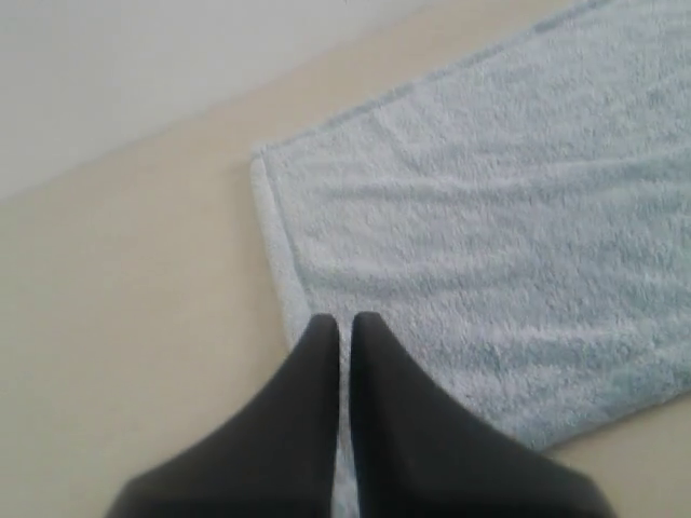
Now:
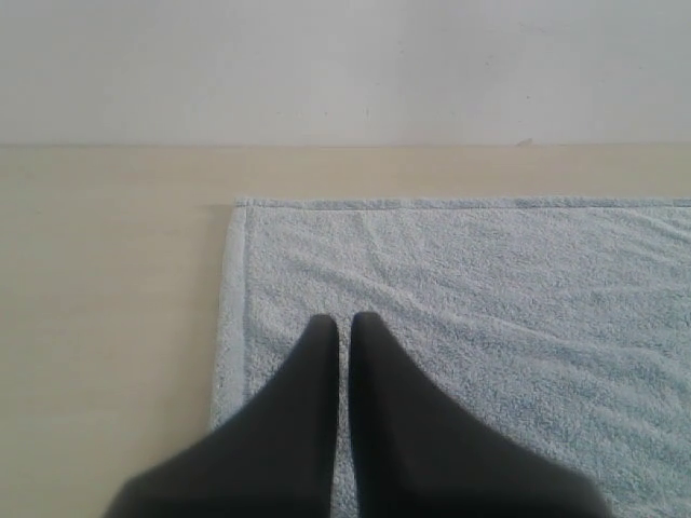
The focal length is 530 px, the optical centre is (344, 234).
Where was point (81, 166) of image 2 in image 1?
[101, 181]
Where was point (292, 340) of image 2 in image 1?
[346, 271]
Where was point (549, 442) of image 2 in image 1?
[643, 276]
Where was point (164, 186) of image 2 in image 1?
[180, 167]
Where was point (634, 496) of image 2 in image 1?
out of view
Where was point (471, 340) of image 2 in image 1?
[528, 199]
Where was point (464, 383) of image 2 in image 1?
[534, 246]
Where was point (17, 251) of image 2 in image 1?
[77, 284]
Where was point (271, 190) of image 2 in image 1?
[280, 128]
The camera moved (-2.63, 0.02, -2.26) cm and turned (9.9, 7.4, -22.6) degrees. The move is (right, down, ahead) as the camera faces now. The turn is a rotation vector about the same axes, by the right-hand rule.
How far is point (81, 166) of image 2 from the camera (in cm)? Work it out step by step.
Match in image 1: (101, 181)
Lens distortion: small
Without the rotation = (101, 181) rotated by (-9.9, -7.4, 22.6) degrees = (44, 163)
Disparity in x = 44 − 81 = -37 px
Pixels from centre = 44 − 344 = -300 px
Depth = (focal length × move right − pixels from centre × move ahead) / disparity = (530 × (-2.63) − (-300) × (-2.26)) / (-37) = (-1393.9 − 678) / (-37) = -2071.9 / (-37) = 56.0 cm
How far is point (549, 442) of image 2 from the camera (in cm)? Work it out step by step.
Match in image 1: (643, 276)
Lens distortion: small
Without the rotation = (643, 276) rotated by (-9.9, -7.4, 22.6) degrees = (516, 462)
Disparity in x = 516 − 549 = -33 px
Pixels from centre = 516 − 344 = 172 px
Depth = (focal length × move right − pixels from centre × move ahead) / disparity = (530 × (-2.63) − 172 × (-2.26)) / (-33) = (-1393.9 − (-388.72)) / (-33) = -1005.18 / (-33) = 30.5 cm
